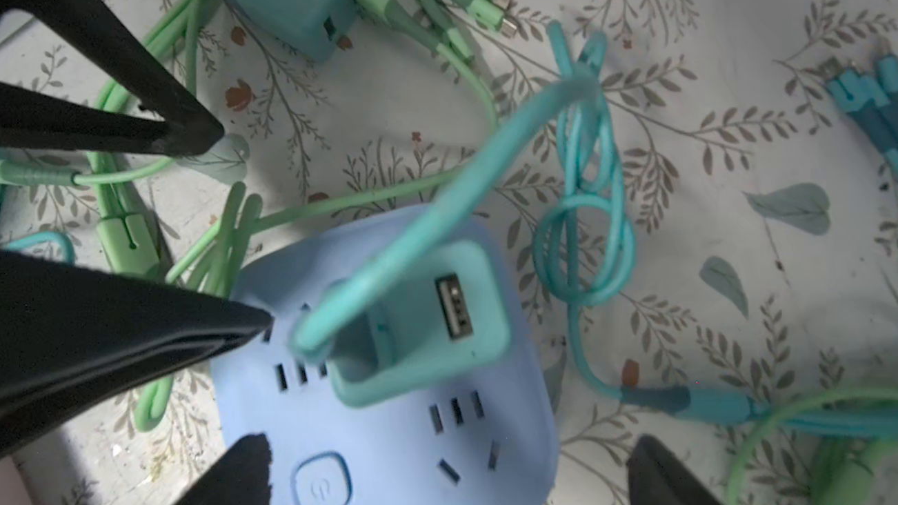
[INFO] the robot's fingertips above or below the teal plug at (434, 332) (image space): below
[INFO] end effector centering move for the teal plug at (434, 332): 0.002 m left, 0.020 m up
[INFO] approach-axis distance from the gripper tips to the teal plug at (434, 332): 0.013 m
